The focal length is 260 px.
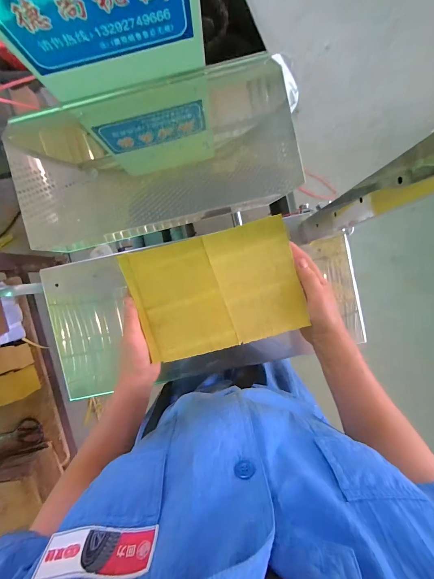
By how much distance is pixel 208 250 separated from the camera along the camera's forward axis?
1.196ft

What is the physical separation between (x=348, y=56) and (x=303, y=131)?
37.6 centimetres

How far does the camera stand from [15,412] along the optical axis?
1.064 meters

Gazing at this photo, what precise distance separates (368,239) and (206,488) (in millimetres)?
1610

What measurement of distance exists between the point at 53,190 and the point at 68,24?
69.3cm

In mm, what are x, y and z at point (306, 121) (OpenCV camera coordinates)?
(395, -741, 1157)

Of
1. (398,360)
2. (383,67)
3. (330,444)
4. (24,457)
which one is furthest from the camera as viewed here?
(398,360)

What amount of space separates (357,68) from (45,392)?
1782 millimetres

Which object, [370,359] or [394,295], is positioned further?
[370,359]

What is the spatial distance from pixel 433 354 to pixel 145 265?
5.324 feet

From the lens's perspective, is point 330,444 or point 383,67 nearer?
point 330,444

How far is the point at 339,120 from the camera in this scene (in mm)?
1111

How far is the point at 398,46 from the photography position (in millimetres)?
1083

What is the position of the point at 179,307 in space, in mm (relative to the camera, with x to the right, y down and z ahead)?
(-54, 26, 372)

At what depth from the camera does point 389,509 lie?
0.635 ft

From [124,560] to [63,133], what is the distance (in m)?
1.062

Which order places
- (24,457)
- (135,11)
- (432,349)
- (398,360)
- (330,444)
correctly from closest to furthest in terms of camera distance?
(330,444), (135,11), (24,457), (432,349), (398,360)

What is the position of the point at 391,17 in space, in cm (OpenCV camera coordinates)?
(72.8, -113.1, 109.3)

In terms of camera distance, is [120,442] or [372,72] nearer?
[120,442]

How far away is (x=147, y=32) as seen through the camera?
0.370 metres

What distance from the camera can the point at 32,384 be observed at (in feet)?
2.836

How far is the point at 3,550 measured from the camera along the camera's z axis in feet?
0.805

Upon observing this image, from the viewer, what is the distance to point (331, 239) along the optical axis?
1.540 feet
